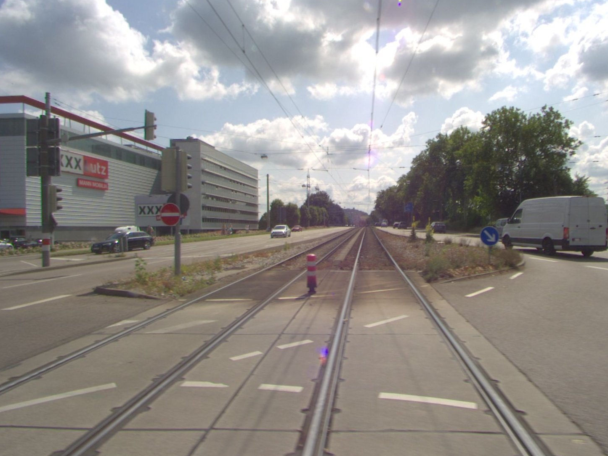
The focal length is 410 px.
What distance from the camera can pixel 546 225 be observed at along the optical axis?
17491 millimetres

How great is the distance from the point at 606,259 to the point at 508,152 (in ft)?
99.8

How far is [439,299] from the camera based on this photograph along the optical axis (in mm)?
7873

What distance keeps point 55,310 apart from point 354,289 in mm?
5770

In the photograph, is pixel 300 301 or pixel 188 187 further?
pixel 188 187

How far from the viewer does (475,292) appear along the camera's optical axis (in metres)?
8.57

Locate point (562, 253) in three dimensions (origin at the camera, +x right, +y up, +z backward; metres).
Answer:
(10.97, -1.04, -16.60)

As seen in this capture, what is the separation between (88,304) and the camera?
8.36 metres

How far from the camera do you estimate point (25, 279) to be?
13.7m

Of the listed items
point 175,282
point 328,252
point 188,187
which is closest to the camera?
point 175,282

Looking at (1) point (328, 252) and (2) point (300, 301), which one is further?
(1) point (328, 252)

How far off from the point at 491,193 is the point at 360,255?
3130 cm

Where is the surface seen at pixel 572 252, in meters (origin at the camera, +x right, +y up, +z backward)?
(11.60, -1.01, -16.85)

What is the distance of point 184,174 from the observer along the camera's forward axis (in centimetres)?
1197

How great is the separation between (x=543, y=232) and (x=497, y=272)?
8.70m

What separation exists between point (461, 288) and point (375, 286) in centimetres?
197

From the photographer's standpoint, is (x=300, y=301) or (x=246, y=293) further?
(x=246, y=293)

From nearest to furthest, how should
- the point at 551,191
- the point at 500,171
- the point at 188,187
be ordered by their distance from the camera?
the point at 188,187 < the point at 551,191 < the point at 500,171

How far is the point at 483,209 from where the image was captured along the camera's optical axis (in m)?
55.3

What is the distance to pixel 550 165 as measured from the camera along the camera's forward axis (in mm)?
39199

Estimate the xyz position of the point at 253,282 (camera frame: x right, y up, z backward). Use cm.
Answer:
(-127, -135, -1070)

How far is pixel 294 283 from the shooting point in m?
10.6

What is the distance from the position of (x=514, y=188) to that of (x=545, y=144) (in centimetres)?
752
